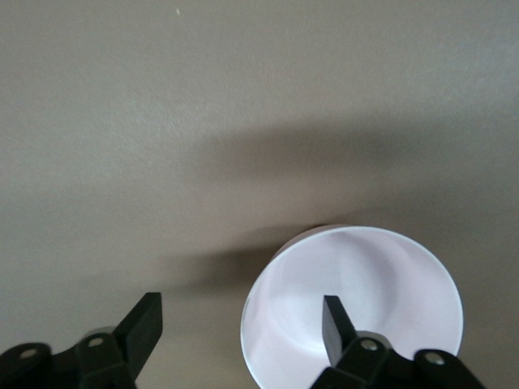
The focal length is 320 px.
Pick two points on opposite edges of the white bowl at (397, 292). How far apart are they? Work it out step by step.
Physical size ≈ 11.3 cm
Opposite edges: (242, 324), (450, 276)
Size in pixels = √((450 - 242)² + (324 - 276)²) = 213 px
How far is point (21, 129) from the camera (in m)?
0.193
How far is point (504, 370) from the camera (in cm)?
22.3
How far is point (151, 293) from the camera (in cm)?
15.0
